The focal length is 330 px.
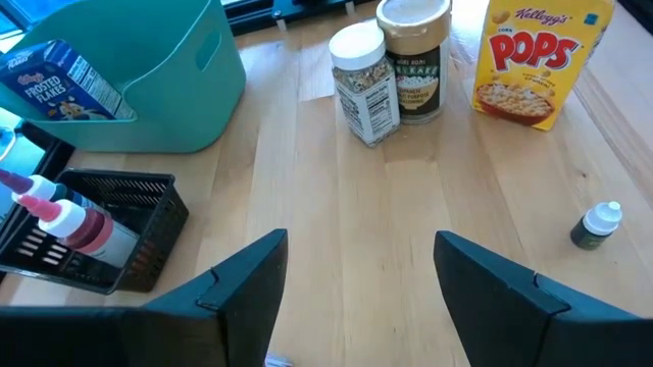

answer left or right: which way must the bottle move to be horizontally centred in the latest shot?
Right.
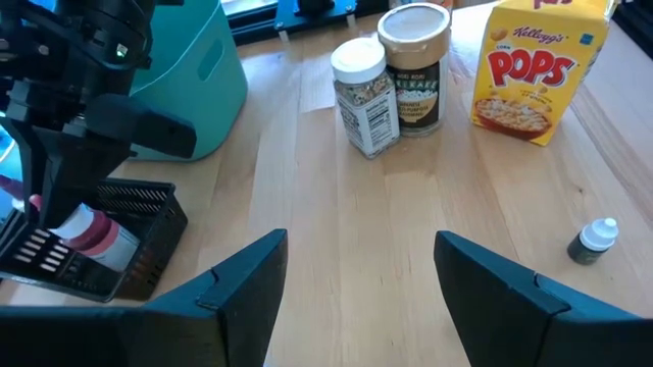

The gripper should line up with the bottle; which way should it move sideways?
Right.
